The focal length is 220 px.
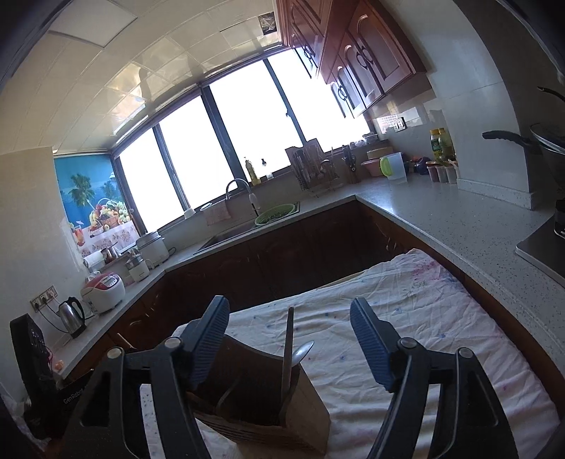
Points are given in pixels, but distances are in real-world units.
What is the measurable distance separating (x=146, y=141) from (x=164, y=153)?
1.042 feet

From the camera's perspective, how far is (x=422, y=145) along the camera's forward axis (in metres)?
1.062

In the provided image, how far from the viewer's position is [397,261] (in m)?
0.497

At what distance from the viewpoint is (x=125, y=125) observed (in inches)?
63.44

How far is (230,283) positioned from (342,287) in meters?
1.080

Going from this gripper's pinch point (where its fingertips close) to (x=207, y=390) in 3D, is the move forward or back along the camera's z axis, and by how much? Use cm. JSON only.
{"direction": "forward", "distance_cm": 8.0}

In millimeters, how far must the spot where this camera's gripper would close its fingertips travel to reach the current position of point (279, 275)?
1282

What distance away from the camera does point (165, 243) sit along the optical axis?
6.511 feet

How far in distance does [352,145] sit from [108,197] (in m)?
2.446

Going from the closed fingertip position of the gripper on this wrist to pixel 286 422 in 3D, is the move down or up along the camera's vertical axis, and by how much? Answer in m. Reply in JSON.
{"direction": "down", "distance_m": 0.113}

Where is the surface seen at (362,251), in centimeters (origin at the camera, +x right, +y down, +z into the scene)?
(47.1, 5.9, 131.3)

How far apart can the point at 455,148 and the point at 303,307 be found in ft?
2.464

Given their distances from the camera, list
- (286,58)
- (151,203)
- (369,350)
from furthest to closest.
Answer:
1. (151,203)
2. (286,58)
3. (369,350)

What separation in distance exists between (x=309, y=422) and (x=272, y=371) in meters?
0.070

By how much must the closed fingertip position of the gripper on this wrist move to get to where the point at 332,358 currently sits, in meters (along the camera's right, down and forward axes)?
(0.077, 0.162, 0.200)

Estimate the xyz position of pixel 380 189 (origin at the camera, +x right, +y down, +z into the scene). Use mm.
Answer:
(499, -282, 1067)

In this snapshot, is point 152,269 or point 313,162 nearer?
point 313,162

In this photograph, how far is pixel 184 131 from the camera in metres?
1.811

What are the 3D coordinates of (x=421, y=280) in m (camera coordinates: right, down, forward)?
(0.290, 0.082, 0.402)

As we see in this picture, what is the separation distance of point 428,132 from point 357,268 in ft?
3.180

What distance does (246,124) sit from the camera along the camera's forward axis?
1.772 meters

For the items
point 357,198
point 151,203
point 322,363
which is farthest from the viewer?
point 151,203

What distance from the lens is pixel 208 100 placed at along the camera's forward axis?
1.682 meters

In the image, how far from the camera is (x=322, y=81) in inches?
56.50

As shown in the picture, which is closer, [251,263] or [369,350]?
[369,350]

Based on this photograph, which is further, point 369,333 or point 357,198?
point 357,198

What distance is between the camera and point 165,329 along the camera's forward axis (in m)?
1.220
